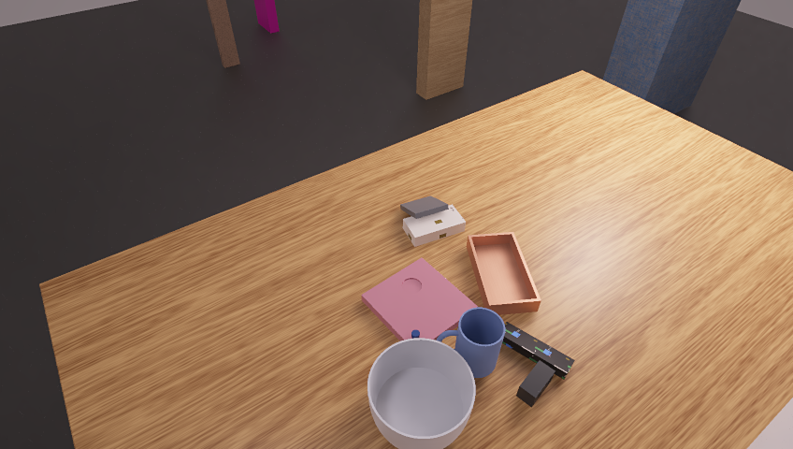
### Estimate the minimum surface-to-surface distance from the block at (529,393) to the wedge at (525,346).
1.4 centimetres.

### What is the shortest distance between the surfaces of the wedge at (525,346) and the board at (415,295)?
5.9 centimetres.

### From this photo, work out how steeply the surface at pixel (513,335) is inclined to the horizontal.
24°.

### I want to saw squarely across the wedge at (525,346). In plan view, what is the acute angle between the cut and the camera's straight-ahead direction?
37°.

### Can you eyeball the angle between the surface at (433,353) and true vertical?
4°.

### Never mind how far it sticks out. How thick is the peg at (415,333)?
1.5 centimetres.

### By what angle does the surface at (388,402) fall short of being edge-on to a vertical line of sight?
90°.

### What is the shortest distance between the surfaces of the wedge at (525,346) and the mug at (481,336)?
2.1 centimetres.

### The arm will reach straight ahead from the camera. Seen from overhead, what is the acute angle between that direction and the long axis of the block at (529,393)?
42°.

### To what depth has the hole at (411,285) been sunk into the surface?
0.4 centimetres.

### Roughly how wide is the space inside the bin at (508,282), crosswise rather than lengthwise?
9.2 centimetres.

